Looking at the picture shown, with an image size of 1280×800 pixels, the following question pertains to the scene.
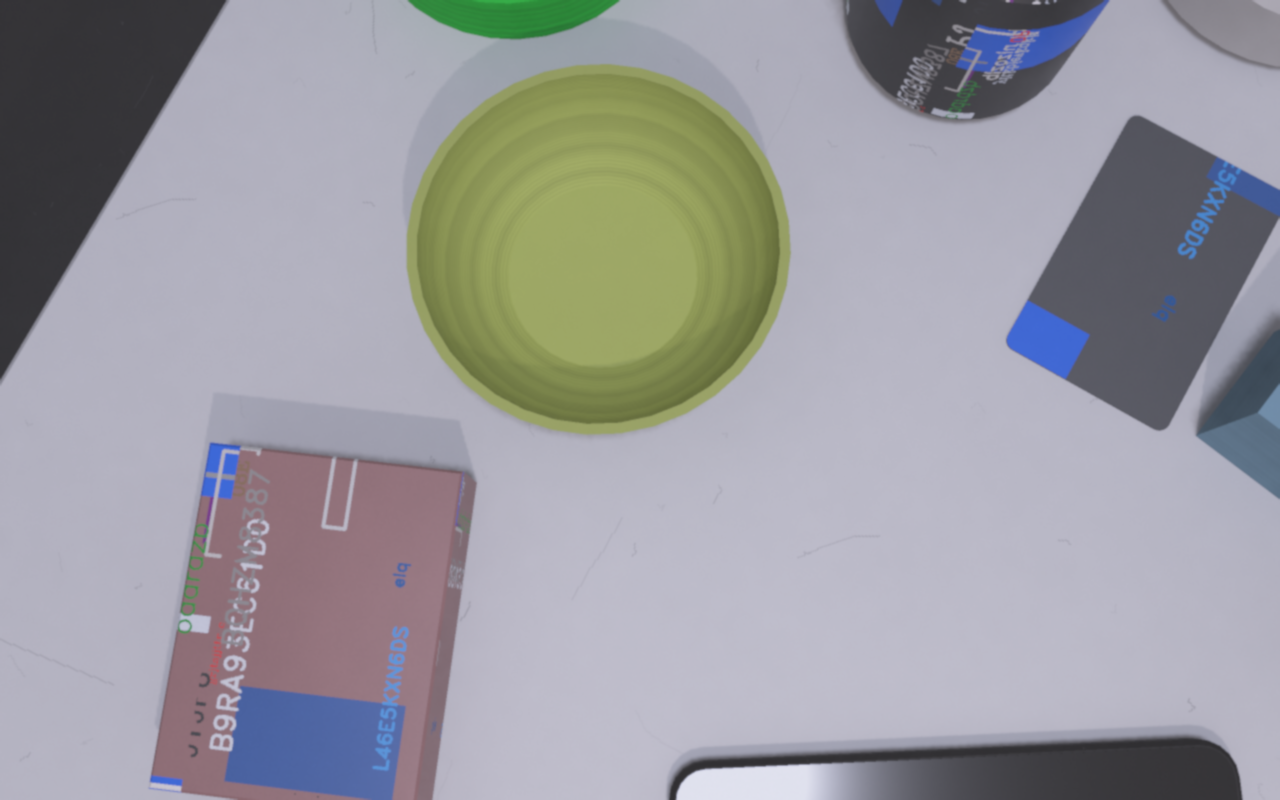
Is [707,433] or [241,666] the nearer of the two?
[241,666]

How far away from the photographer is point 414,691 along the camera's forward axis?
34.9 centimetres

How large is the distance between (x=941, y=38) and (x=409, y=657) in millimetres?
222

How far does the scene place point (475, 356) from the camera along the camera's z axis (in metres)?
0.373

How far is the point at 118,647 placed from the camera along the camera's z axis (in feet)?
1.248

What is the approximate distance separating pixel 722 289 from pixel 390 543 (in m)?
0.122

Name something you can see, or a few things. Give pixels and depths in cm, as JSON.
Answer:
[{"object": "bowl", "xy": [598, 249], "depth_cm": 39.6}, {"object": "box", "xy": [315, 629], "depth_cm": 35.2}]

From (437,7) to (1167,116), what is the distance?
0.229m

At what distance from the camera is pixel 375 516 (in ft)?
1.173

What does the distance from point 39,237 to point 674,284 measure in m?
1.008

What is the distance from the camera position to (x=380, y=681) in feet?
1.147

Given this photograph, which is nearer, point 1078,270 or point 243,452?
point 243,452

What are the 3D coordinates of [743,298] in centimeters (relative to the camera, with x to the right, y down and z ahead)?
(3.0, -3.0, 37.9)

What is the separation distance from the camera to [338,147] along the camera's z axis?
16.02 inches

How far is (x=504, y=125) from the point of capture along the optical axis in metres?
0.380

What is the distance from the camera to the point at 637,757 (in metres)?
0.373

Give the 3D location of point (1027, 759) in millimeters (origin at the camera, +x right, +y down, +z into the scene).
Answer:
(108, 100, 363)

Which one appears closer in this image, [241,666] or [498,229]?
[241,666]
